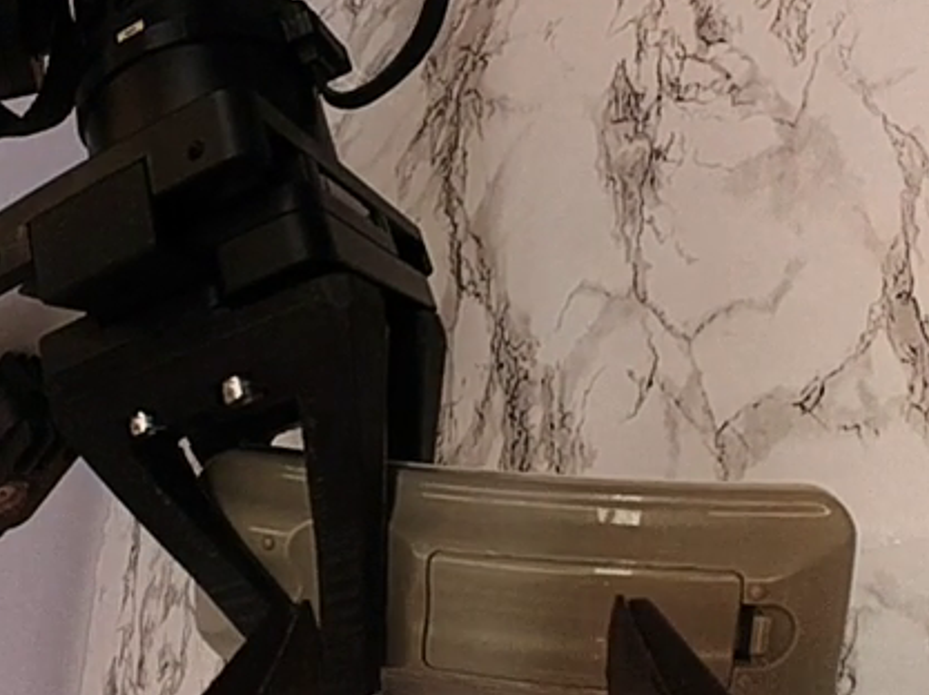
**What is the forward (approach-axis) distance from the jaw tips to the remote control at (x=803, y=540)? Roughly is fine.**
I'd say 2 centimetres.

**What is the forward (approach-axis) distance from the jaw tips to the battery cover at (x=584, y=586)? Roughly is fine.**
I'd say 2 centimetres.

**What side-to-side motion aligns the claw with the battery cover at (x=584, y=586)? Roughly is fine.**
2 centimetres right.

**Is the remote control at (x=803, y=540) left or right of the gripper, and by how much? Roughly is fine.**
Approximately 6 centimetres right.

